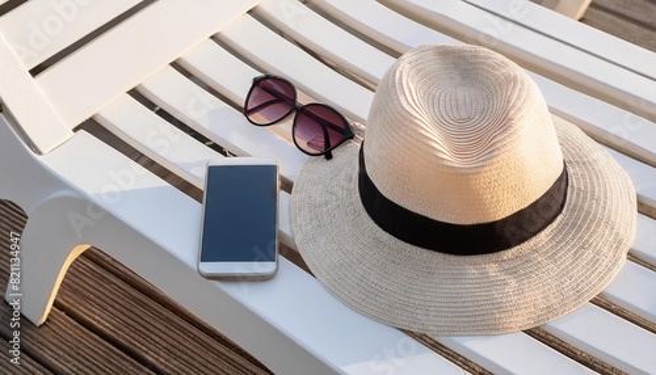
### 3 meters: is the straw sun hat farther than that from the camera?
no

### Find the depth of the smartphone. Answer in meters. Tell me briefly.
That's 1.36 meters.

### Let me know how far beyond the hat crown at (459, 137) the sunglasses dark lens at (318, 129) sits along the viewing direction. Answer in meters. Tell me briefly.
0.21 meters more distance.

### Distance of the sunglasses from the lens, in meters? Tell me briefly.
Close to 1.44 meters.

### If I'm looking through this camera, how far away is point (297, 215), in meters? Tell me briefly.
Estimated at 1.36 meters.

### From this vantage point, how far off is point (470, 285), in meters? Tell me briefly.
It's roughly 1.26 meters from the lens.

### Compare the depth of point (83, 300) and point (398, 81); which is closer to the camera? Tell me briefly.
The closer one is point (398, 81).

